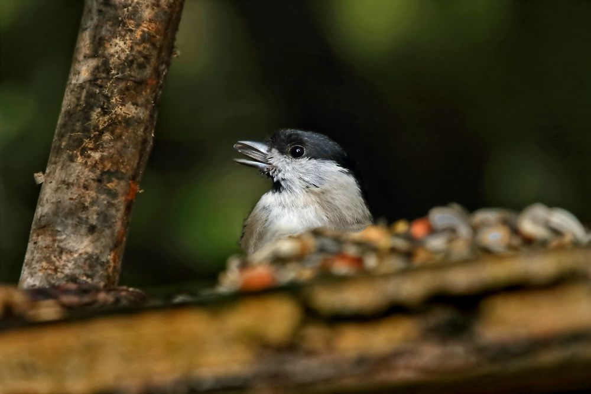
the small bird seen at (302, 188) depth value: 39 centimeters
